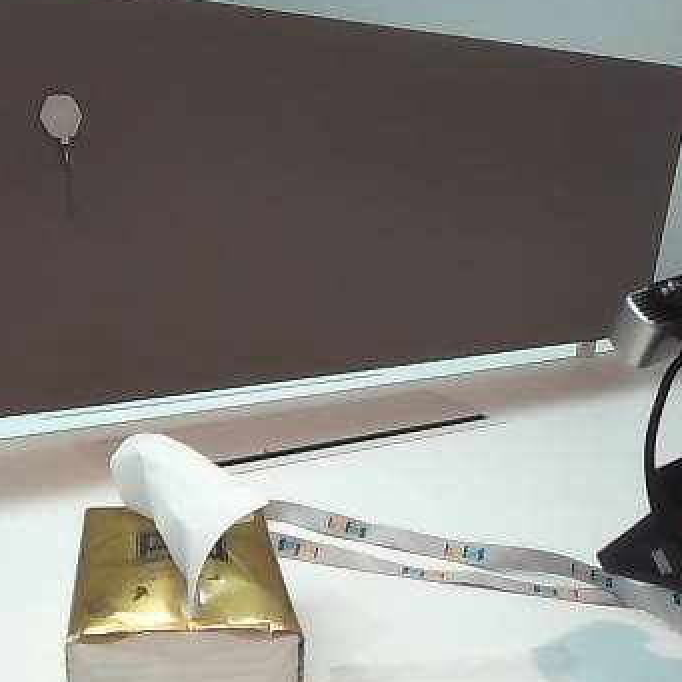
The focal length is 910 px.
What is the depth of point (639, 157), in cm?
106.0
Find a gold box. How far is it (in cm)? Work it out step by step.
Pixel: (159, 673)
Opposite edges: (69, 631), (299, 631)
Apparent size = 299 - 69 = 230 px
Physical size ≈ 9.4 cm
Distance = focal length · physical size / apparent size = 910 · 9.4 / 230 = 37.2 cm
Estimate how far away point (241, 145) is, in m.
0.759
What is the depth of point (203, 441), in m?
0.766
